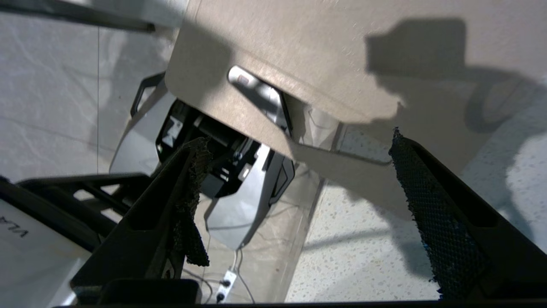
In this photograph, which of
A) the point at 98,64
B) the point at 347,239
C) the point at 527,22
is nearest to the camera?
the point at 527,22

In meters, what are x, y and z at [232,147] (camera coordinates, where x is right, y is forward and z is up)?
(-0.132, 0.867, 0.026)

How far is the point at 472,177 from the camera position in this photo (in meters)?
0.238

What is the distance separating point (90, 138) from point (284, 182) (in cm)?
88.0

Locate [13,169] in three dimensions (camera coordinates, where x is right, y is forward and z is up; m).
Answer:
(-1.218, 1.275, -0.060)

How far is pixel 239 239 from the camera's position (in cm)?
96.9

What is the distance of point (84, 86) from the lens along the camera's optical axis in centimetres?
113.4

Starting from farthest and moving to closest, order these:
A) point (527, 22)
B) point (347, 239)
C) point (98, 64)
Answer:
point (98, 64), point (347, 239), point (527, 22)

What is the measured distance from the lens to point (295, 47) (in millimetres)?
222

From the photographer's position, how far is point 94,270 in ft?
0.205

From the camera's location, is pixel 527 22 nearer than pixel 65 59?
Yes

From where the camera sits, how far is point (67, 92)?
1147 mm

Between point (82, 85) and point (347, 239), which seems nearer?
point (347, 239)

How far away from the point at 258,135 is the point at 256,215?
0.734 meters

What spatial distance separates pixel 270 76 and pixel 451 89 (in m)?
0.141

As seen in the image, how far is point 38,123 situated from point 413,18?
1.517 meters

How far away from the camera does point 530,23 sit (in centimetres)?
18.9

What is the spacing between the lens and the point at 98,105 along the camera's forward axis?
3.749 feet

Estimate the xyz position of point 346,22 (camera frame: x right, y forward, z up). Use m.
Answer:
(0.055, 0.209, 0.102)

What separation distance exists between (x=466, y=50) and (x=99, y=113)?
1.295m

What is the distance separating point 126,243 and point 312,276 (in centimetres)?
24.3

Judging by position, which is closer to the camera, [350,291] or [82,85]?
[350,291]

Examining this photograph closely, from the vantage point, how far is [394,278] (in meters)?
0.261
